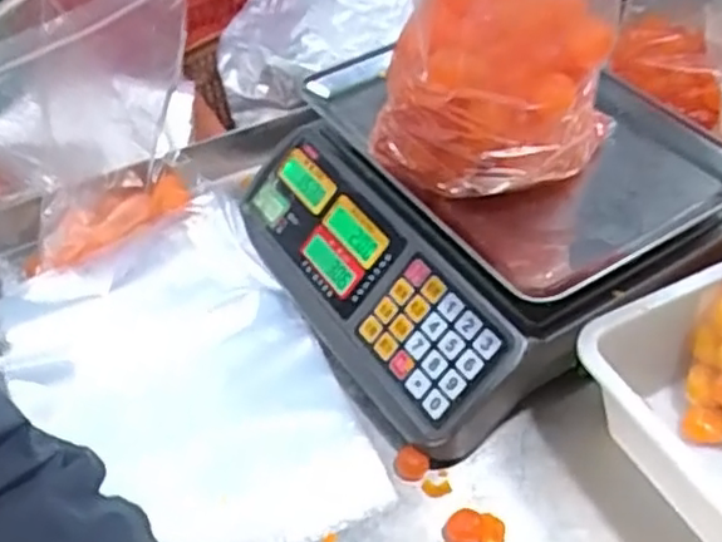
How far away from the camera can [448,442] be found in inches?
22.90

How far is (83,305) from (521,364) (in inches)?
15.70

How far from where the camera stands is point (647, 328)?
0.58m

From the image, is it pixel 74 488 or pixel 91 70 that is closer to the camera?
pixel 74 488

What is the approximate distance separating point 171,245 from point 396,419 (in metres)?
0.28

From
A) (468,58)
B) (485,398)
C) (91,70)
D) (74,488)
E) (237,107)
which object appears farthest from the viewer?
(237,107)

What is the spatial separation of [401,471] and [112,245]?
0.35 m

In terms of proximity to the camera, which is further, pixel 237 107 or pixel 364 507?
pixel 237 107

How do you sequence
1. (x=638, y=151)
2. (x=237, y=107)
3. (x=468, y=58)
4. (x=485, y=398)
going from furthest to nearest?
(x=237, y=107)
(x=638, y=151)
(x=485, y=398)
(x=468, y=58)

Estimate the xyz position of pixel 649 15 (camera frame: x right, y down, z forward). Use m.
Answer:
(0.280, -0.247, 0.772)

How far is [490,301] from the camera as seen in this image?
587 millimetres

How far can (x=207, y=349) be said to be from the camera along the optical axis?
70.2 cm

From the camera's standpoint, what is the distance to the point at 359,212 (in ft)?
2.22

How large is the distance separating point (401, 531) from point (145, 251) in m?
0.35

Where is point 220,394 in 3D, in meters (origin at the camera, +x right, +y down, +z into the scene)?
(-0.116, 0.102, 0.661)

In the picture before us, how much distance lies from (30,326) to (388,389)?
0.33m

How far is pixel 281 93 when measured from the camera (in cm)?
121.7

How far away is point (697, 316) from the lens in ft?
1.93

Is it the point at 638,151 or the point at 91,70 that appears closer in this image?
the point at 638,151

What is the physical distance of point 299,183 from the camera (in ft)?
2.42

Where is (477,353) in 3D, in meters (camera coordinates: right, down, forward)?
(0.085, 0.060, 0.579)

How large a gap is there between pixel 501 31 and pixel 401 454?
1.018 ft

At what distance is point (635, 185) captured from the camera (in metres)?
0.63
